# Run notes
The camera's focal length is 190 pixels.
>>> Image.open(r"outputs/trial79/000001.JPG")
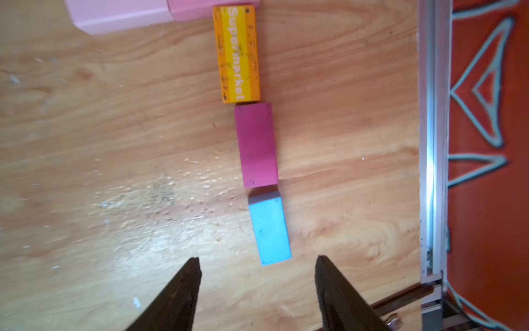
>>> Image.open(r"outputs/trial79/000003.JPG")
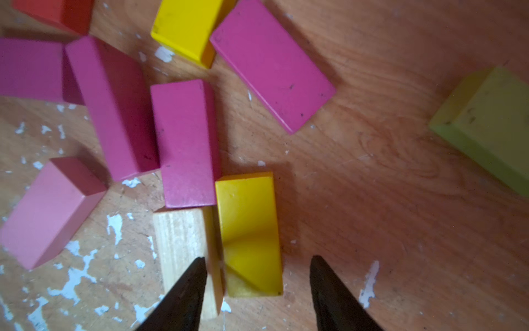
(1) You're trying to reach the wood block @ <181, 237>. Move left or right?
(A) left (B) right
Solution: (A)
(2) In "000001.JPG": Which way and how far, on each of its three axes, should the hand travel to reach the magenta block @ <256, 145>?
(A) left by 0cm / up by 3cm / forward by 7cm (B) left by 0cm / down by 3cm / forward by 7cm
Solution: (A)
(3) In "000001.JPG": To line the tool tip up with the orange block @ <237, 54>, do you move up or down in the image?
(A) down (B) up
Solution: (B)
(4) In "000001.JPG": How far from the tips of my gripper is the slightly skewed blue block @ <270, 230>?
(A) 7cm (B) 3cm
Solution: (A)
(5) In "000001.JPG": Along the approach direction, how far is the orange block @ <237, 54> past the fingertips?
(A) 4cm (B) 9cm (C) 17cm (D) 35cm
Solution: (B)
